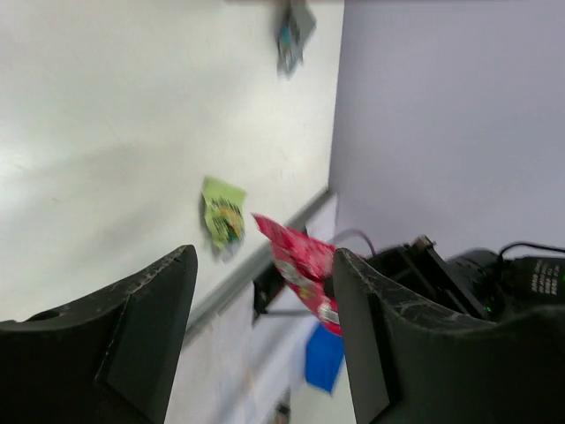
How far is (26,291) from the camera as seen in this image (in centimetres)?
24.4

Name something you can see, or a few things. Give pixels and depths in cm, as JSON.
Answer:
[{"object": "red packet", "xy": [300, 266], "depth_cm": 25.0}, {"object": "yellow-green packet", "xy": [222, 216], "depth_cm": 40.6}]

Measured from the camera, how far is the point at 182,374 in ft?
1.458

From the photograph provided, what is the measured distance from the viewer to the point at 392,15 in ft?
2.097

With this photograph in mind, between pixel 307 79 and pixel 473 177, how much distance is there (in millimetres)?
401

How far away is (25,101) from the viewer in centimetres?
21.5

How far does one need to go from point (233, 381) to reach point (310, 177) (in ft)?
1.310

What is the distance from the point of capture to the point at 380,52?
26.58 inches

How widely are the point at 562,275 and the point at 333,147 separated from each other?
58.5 centimetres

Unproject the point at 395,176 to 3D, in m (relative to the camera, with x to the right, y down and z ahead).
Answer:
(0.266, -0.088, 0.774)

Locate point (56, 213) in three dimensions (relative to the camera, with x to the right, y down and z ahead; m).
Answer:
(-0.160, -0.002, 0.250)

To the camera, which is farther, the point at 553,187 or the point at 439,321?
the point at 553,187

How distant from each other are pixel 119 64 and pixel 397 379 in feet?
0.937

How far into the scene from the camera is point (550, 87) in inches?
22.96

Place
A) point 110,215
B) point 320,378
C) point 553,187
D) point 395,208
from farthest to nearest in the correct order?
point 320,378 → point 395,208 → point 553,187 → point 110,215

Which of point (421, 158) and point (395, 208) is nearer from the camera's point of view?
point (421, 158)

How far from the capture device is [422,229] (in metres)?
0.800

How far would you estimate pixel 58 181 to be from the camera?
0.246 meters
